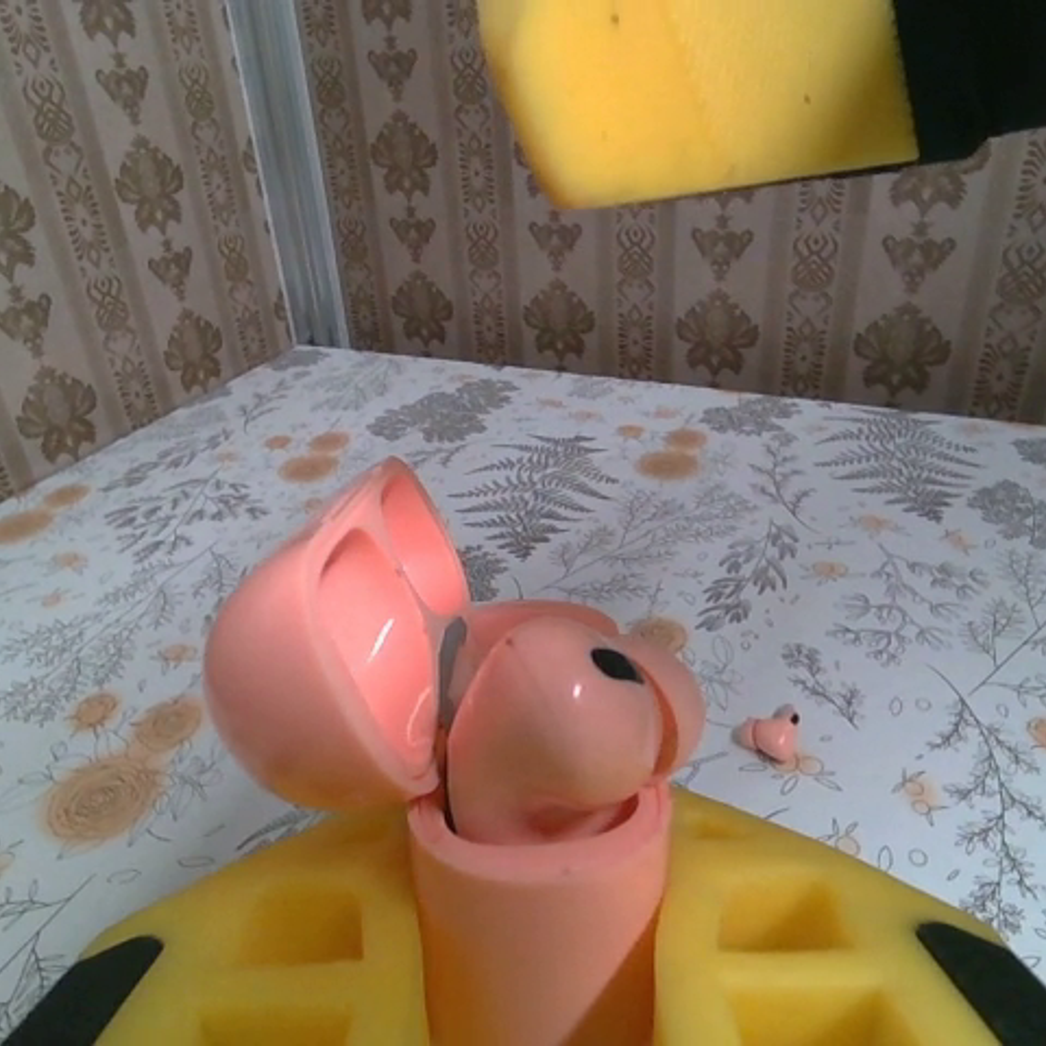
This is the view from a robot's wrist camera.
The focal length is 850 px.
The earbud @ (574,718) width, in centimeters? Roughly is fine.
2 centimeters

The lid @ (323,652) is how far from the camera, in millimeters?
60 millimeters

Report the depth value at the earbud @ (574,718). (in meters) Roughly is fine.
0.06 meters

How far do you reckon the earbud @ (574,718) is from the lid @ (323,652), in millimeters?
18 millimeters

